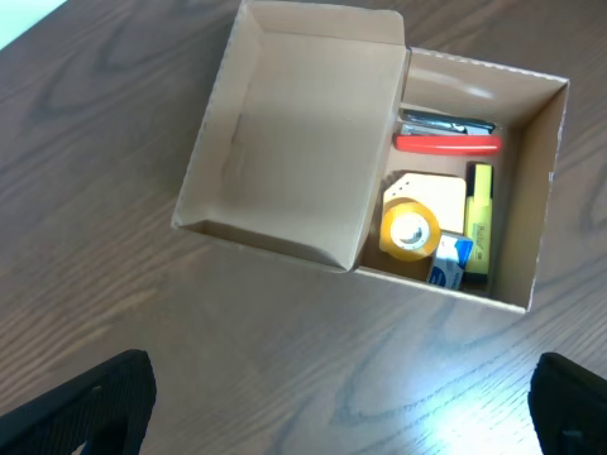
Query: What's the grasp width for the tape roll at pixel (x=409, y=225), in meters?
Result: Close to 0.056 m.
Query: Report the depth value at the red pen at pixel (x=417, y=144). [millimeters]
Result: It's 412 mm away.
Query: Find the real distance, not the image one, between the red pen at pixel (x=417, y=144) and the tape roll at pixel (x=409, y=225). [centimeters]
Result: roughly 8.4 cm
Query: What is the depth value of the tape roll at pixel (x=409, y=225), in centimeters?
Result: Roughly 39.5 cm from the viewpoint.
